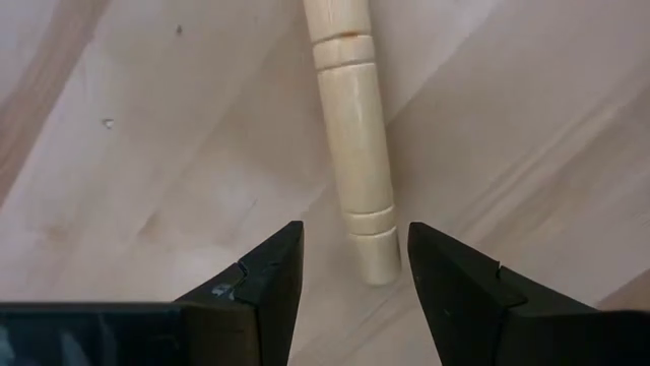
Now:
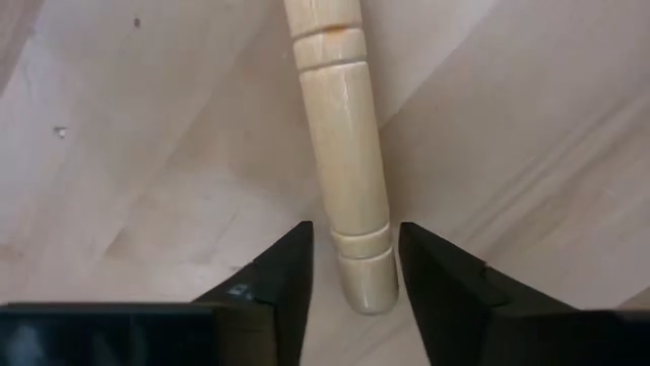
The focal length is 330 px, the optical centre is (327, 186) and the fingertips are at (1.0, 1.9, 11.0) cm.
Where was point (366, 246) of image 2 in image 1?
[373, 223]
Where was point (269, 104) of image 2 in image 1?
[288, 101]
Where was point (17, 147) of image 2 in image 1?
[70, 137]
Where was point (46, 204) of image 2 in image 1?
[89, 190]
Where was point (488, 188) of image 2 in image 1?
[484, 179]
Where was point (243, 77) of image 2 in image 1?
[266, 78]
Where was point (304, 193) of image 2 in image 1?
[314, 183]
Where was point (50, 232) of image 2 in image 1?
[91, 216]
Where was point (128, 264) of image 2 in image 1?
[159, 247]
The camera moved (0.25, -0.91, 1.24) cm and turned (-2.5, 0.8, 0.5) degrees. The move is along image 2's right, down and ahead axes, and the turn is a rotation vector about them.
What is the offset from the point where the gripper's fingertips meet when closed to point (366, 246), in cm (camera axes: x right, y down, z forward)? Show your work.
Same point in image 1: (373, 223)
Lens distortion: small
With the camera's turn undone = (373, 223) rotated by (2.5, -0.8, -0.5) degrees = (368, 208)
Parallax in y = 208 - 246 = -38 px
Pixels from centre = 208 - 186 = 22 px
Depth = (focal length * move down - pixels from centre * move ahead) / parallax = (330 * (-0.91) - 22 * 1.24) / (-38) = (-300.3 - 27.28) / (-38) = -327.58 / (-38) = 8.6 cm
Right of the camera = (x - centre x) * depth / focal length = (366 - 327) * 8.6 / 330 = 1.0 cm
Down from the camera = (y - centre y) * depth / focal length = (246 - 186) * 8.6 / 330 = 1.6 cm
From the fingertips = (right, down, depth) - fingertips = (1.0, 1.6, 8.6) - (1.0, 1.9, 11.0) = (0.0, -0.3, -2.4) cm
Between the fingers? maybe
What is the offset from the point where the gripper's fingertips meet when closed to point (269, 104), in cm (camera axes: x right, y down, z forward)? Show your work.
Same point in image 1: (288, 101)
Lens distortion: small
With the camera's turn undone = (288, 101) rotated by (2.5, -0.8, -0.5) degrees = (282, 86)
Parallax in y = 86 - 104 = -18 px
Pixels from centre = 86 - 186 = -100 px
Depth = (focal length * move down - pixels from centre * move ahead) / parallax = (330 * (-0.91) - (-100) * 1.24) / (-18) = (-300.3 - (-124)) / (-18) = -176.3 / (-18) = 9.8 cm
Right of the camera = (x - centre x) * depth / focal length = (269 - 327) * 9.8 / 330 = -1.7 cm
Down from the camera = (y - centre y) * depth / focal length = (104 - 186) * 9.8 / 330 = -2.4 cm
From the fingertips = (right, down, depth) - fingertips = (-1.7, -2.4, 9.8) - (1.0, 1.9, 11.0) = (-2.7, -4.3, -1.2) cm
Between the fingers? no
